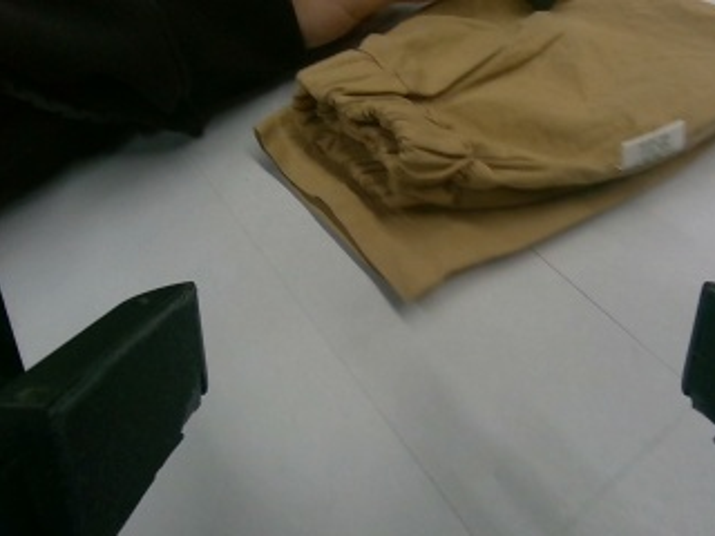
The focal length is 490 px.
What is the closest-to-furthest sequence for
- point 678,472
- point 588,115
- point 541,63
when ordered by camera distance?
point 678,472 < point 588,115 < point 541,63

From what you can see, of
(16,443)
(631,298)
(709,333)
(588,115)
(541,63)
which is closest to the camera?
(16,443)

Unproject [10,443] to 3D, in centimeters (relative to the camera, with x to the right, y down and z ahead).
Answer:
(-3.9, 2.0, 5.8)

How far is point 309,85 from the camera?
21.4cm

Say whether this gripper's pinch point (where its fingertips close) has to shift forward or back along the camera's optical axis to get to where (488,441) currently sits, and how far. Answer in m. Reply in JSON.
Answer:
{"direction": "forward", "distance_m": 0.056}

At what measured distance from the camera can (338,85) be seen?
0.211 meters

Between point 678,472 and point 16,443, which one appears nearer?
point 16,443

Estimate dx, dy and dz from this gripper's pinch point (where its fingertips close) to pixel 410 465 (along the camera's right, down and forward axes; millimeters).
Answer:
(0, 62, 57)

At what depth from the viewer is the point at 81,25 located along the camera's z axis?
0.207m

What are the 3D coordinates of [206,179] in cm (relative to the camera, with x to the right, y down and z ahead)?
(-7.7, -4.5, 25.6)

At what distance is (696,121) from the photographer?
0.192 meters

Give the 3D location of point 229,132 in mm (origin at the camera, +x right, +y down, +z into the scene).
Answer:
(-70, -74, 272)

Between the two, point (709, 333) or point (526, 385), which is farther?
point (526, 385)

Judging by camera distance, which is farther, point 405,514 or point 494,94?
point 494,94

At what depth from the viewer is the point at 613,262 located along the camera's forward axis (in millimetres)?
193

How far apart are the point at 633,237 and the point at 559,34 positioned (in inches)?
4.61

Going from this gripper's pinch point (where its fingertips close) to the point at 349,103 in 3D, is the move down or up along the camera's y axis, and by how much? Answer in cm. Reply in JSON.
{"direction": "up", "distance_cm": 7.5}

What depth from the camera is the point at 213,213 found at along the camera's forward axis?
24.3 cm

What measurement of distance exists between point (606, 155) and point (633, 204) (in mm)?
31

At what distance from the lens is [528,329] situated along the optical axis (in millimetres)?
185

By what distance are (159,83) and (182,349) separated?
0.183 meters

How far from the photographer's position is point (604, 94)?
218 millimetres

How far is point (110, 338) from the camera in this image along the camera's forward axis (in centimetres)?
7.2

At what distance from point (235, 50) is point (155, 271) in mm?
117

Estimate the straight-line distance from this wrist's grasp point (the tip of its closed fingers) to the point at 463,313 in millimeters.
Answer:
87

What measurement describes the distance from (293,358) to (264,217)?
0.075 m

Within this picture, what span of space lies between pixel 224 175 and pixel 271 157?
3.0cm
